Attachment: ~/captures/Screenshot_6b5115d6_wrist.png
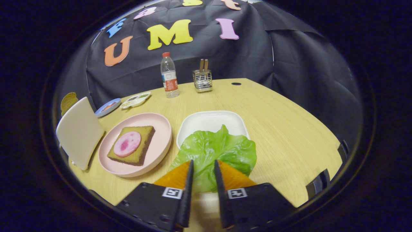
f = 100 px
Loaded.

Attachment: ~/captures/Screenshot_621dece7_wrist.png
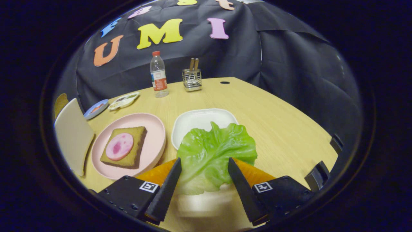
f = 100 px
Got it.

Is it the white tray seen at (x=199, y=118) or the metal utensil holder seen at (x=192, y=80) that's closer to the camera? the white tray
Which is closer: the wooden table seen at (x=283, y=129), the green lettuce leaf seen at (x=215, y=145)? the green lettuce leaf
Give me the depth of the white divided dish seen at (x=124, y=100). 36.7 centimeters
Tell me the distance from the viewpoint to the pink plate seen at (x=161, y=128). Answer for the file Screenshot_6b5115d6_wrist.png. 23.0 centimeters
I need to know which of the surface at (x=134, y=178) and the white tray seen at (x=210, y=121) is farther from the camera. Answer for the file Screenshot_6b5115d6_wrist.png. the white tray seen at (x=210, y=121)
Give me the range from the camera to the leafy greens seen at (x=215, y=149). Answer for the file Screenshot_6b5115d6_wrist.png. 14.4 centimeters
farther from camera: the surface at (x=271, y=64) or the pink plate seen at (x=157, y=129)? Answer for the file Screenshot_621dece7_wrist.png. the surface at (x=271, y=64)
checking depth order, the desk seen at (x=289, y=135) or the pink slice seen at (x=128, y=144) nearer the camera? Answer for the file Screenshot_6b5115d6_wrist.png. the pink slice
